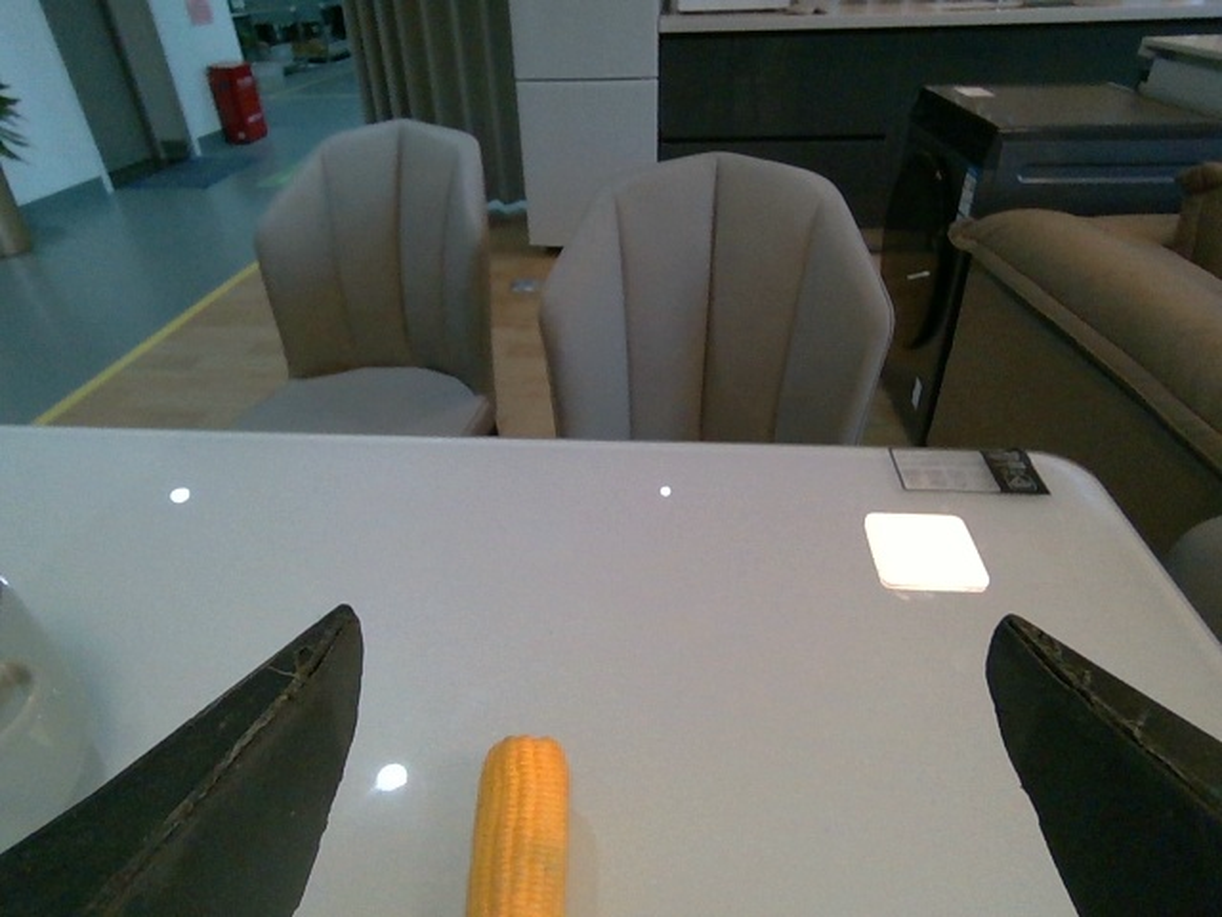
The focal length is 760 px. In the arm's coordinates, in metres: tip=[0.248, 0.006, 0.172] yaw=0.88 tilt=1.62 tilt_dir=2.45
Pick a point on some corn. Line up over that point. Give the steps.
Corn: at (520, 828)
Where the gripper would land: below the picture
Error right in the picture ≈ -0.064 m
Error up in the picture ≈ 0.179 m
Picture right, in the arm's axes = (cos(yaw), sin(yaw)) = (cos(0.88), sin(0.88)) = (0.637, 0.771)
Picture up, in the arm's axes = (-sin(yaw), cos(yaw)) = (-0.771, 0.637)
Move = error right × picture right + error up × picture up = -0.064 × (0.637, 0.771) + 0.179 × (-0.771, 0.637) = (-0.179, 0.065) m
New position = tip + move = (0.248, 0.006) + (-0.179, 0.065) = (0.069, 0.071) m
Distance to move = √((-0.179)² + 0.065²) = 0.190 m
Lined up to begin with (within 0.02 m)? 0.190 ≥ 0.02, so no
